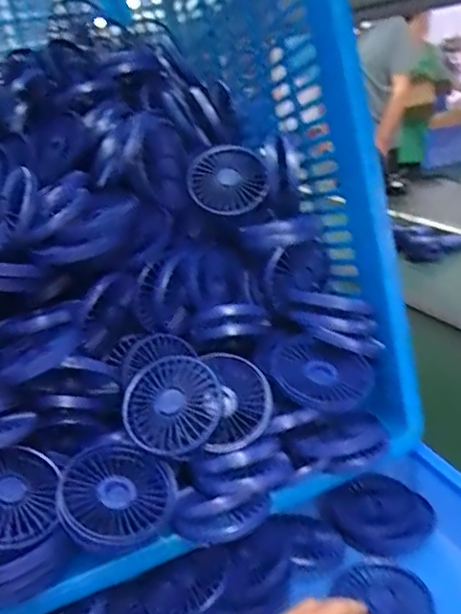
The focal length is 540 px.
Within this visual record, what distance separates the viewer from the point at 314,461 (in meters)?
0.490

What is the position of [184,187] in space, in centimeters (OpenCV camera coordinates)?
(-5.0, -12.8, 58.0)

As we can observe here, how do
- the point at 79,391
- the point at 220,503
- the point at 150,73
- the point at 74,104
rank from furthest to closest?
the point at 150,73 → the point at 74,104 → the point at 79,391 → the point at 220,503

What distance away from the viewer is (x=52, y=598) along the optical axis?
0.427m

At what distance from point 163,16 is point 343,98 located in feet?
1.552

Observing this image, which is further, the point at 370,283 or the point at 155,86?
the point at 155,86

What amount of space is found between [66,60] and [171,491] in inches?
21.27

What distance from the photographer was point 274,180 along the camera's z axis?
0.568 m

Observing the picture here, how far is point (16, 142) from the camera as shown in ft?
1.948

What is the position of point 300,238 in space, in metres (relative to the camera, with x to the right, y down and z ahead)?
(0.072, -0.071, 0.561)

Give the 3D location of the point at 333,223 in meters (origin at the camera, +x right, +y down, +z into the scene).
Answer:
(0.112, -0.092, 0.594)

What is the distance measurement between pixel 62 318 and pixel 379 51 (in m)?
2.256

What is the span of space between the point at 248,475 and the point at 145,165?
314mm

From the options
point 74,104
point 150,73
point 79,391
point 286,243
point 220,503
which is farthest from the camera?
point 150,73

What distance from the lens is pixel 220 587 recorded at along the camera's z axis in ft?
1.549

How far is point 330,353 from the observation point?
51.9cm

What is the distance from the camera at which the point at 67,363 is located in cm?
45.9

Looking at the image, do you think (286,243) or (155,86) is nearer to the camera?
(286,243)

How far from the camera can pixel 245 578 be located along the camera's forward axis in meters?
0.478

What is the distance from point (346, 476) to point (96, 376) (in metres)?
0.253

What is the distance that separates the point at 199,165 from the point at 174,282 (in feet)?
0.458

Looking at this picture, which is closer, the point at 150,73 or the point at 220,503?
the point at 220,503

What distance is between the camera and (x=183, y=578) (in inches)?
19.89
